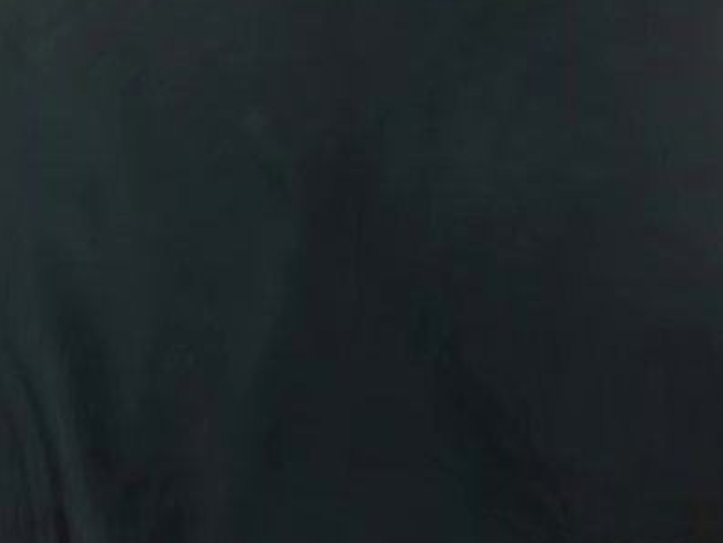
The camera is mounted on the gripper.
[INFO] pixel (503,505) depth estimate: 209 mm.
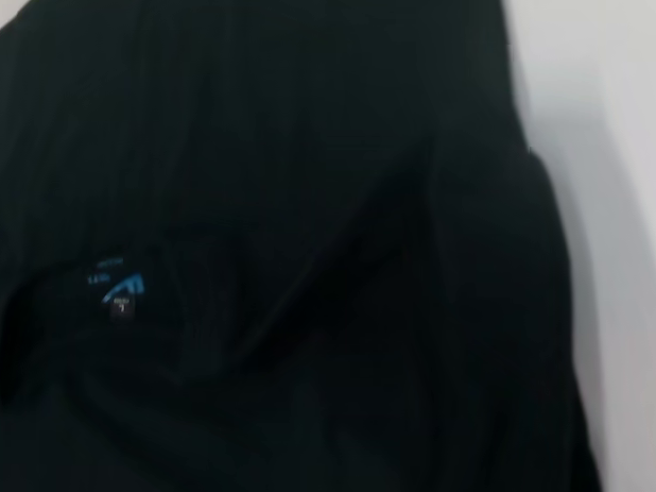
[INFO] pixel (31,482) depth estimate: 354 mm.
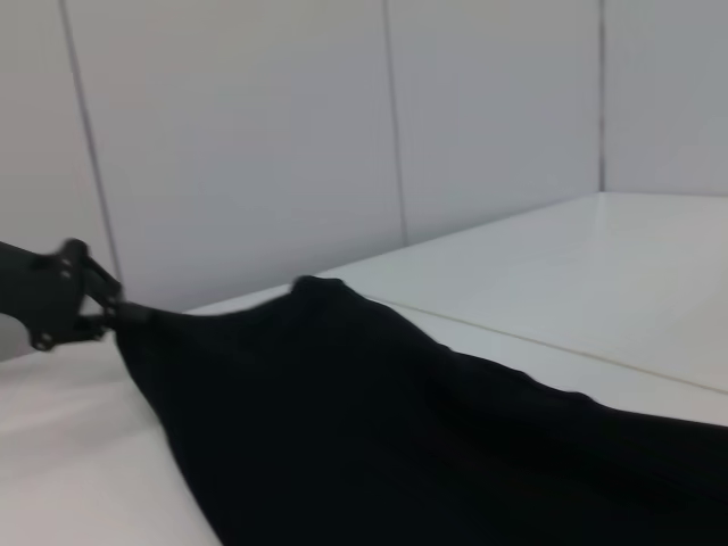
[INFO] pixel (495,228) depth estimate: 1022 mm.
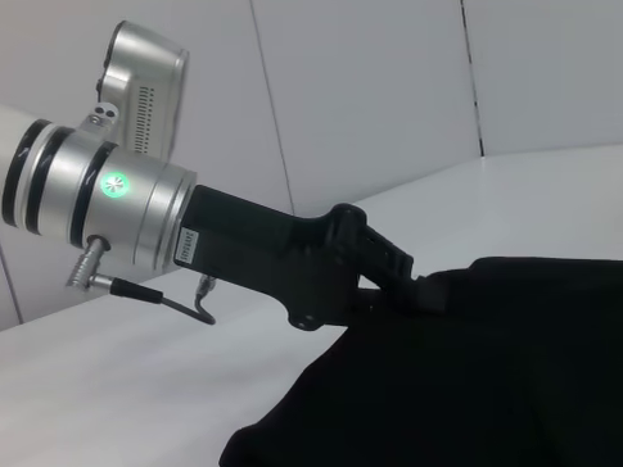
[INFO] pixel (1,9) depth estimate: 833 mm.
